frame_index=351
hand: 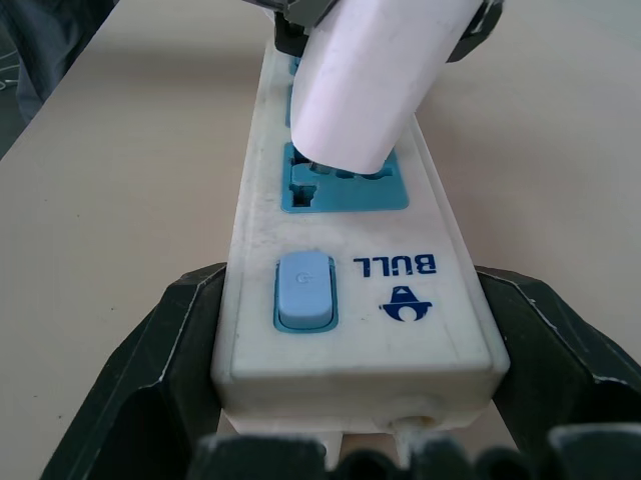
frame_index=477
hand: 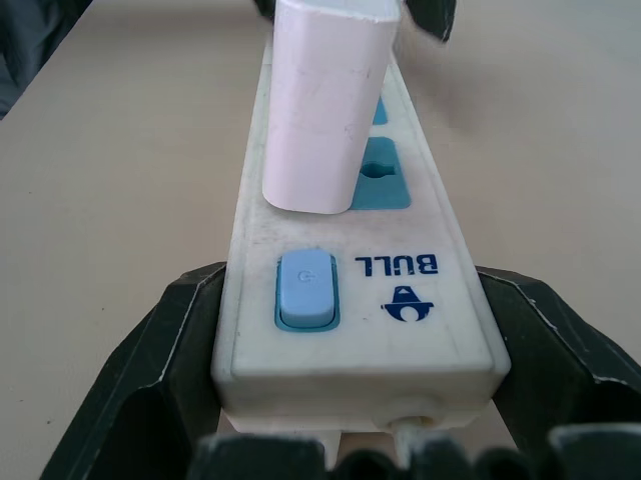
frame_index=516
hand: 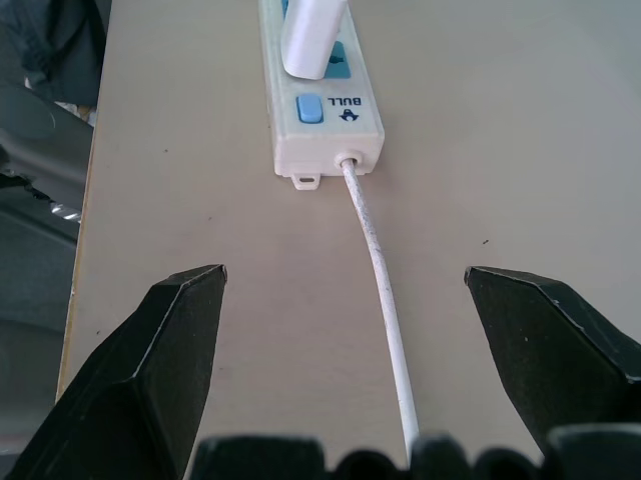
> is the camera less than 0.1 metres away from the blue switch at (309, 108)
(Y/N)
N.
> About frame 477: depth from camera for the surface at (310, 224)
0.095 metres or so.
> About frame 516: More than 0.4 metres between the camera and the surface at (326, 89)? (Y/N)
N.
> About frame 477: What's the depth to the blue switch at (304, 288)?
Close to 0.080 metres.
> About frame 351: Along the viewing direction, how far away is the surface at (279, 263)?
I'd estimate 0.083 metres.
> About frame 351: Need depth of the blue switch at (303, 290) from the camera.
It's 0.078 metres away.
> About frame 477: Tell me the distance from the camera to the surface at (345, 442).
The camera is 0.093 metres from the surface at (345, 442).
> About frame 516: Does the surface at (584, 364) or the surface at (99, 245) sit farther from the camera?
That would be the surface at (99, 245).
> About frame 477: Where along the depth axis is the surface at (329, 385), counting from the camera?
The surface at (329, 385) sits about 0.073 metres away.
